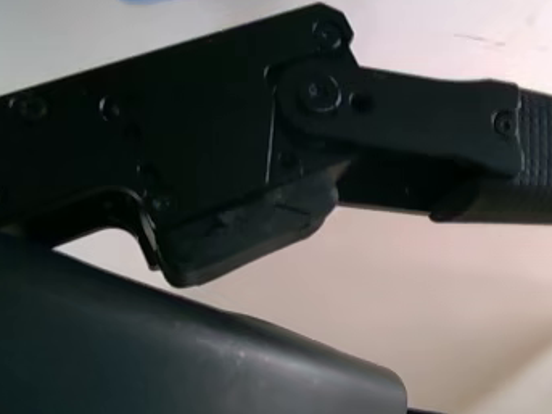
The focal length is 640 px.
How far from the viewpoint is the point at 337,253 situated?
69.5 cm

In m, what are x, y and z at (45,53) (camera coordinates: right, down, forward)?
(-0.099, -0.066, 0.290)

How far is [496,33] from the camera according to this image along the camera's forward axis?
1.669 feet

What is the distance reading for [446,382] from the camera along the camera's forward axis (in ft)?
2.186

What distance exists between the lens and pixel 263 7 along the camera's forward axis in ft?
1.128

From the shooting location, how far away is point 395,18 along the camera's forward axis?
41.8cm

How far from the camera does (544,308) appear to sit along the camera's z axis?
69.0 centimetres

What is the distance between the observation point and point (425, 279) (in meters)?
0.697

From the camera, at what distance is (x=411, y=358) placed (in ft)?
2.202

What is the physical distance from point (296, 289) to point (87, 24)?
439 millimetres

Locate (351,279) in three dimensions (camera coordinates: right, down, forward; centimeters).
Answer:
(8.4, 7.9, 68.9)

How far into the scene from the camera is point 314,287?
2.240 ft

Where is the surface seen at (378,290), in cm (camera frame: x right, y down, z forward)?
(11.4, 9.2, 68.8)

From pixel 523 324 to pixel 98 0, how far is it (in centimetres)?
57.9
